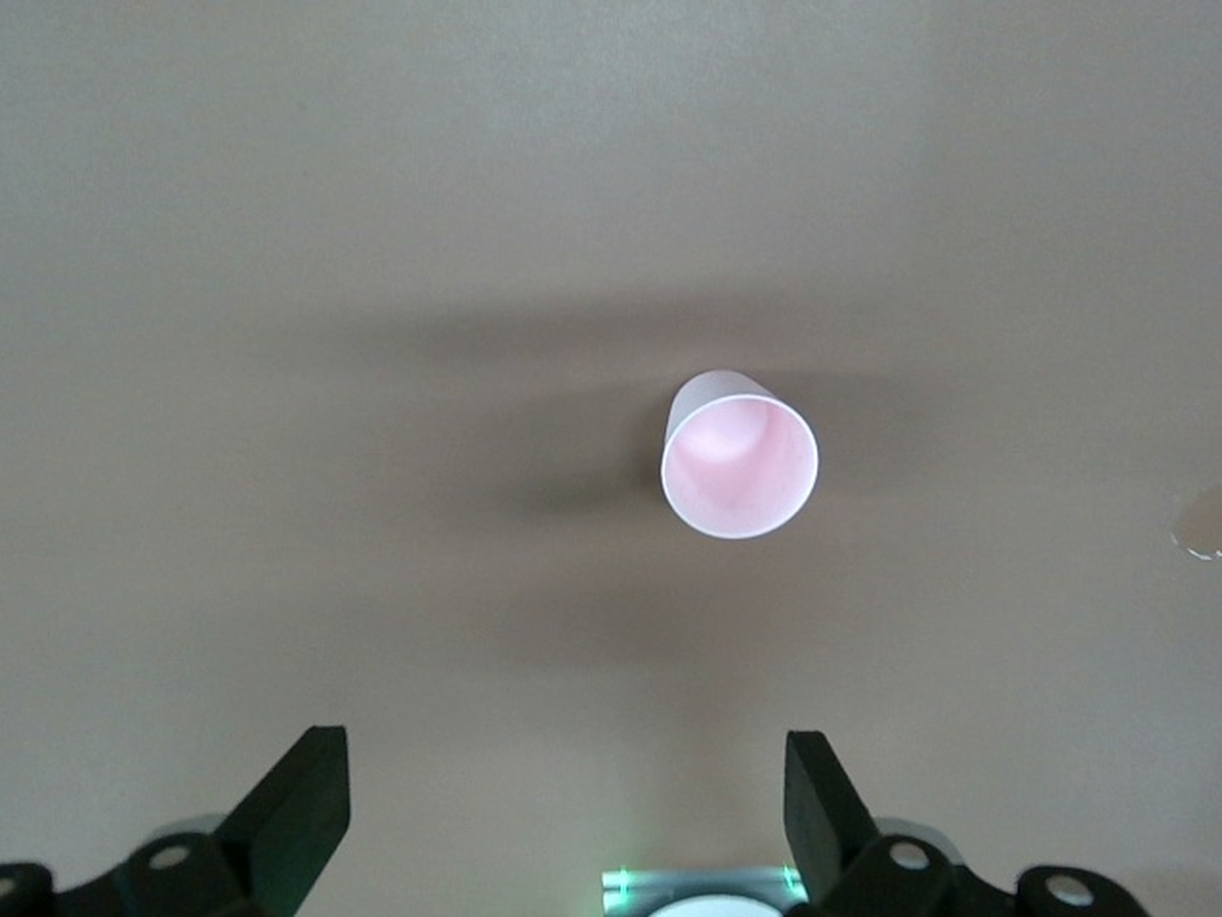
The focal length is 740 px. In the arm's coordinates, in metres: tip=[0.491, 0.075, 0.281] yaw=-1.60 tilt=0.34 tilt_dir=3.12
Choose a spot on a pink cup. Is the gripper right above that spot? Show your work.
Pink cup: at (739, 457)
Spot straight below the gripper: (596, 366)
Offset right in the picture ≈ 0.084 m
Offset up in the picture ≈ -0.055 m
Picture right, in the arm's axes = (cos(yaw), sin(yaw)) = (cos(-1.60), sin(-1.60)) = (-0.029, -1.000)
Picture up, in the arm's axes = (-sin(yaw), cos(yaw)) = (1.000, -0.029)
Move = offset right × picture right + offset up × picture up = 0.084 × (-0.029, -1.000) + (-0.055) × (1.000, -0.029) = (-0.057, -0.082) m
Target = tip + move = (0.491, 0.075) + (-0.057, -0.082) = (0.434, -0.007) m
Length of the move = √((-0.057)² + (-0.082)²) = 0.100 m
Lined up (within 0.02 m)? 0.100 ≥ 0.02, so no
